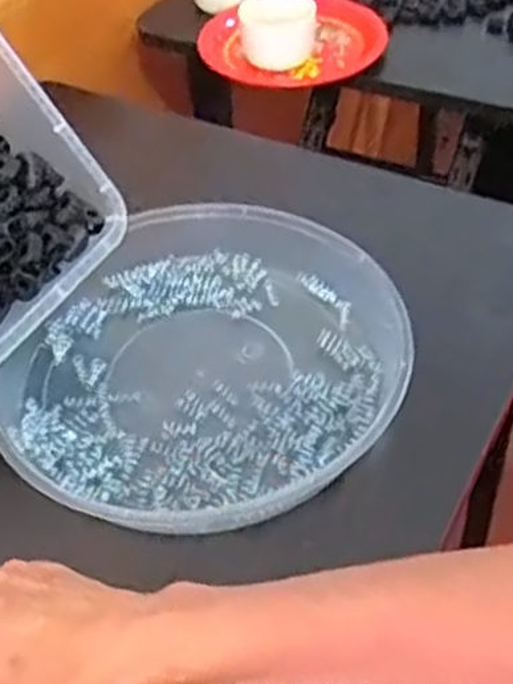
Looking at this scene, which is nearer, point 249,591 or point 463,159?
point 249,591

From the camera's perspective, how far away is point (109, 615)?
348 mm

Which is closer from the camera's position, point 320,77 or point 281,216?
point 281,216

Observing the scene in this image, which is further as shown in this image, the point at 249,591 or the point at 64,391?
the point at 64,391

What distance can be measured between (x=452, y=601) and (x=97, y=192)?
12.12 inches

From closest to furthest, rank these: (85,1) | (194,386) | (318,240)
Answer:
1. (194,386)
2. (318,240)
3. (85,1)

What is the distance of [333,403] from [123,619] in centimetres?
19.1

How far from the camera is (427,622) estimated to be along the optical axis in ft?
1.120

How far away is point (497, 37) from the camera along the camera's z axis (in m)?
0.816

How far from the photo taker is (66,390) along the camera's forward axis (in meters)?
0.514

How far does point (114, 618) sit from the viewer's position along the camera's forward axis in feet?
1.135

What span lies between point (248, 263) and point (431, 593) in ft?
0.927

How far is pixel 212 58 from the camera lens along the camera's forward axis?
78.3 centimetres

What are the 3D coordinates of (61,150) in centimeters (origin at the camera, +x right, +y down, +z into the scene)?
(-11.5, -11.3, 51.0)

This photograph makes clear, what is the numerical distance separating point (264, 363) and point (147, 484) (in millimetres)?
105

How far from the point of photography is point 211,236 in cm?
58.1

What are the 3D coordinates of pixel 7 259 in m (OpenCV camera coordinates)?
(-0.137, -0.045, 0.477)

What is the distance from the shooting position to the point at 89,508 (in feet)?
1.402

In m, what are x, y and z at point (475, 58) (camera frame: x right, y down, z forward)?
(0.212, -0.273, 0.836)

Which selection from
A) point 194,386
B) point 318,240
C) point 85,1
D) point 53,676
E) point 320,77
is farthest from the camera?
point 85,1

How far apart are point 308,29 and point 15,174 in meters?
0.382

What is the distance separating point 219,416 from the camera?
497 mm

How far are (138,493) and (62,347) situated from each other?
0.393 feet
